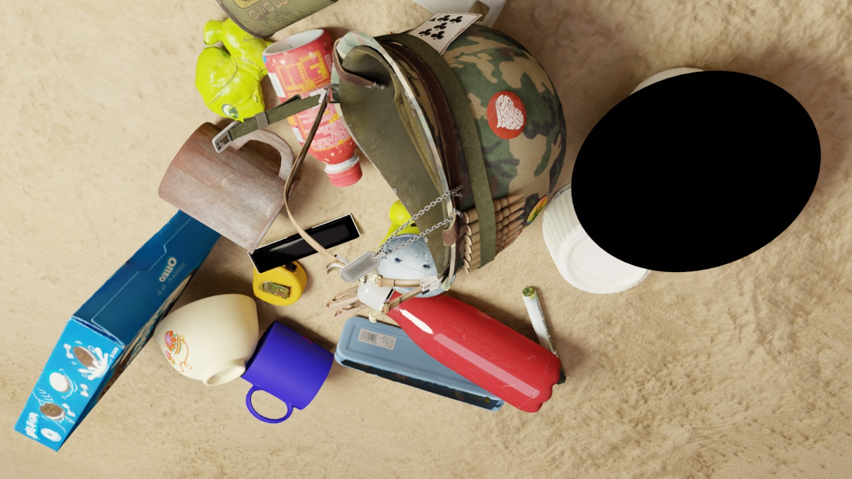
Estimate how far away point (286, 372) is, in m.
0.70
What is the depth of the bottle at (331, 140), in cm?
54.9
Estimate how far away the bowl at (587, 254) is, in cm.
58.2
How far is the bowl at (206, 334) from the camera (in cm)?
70.9
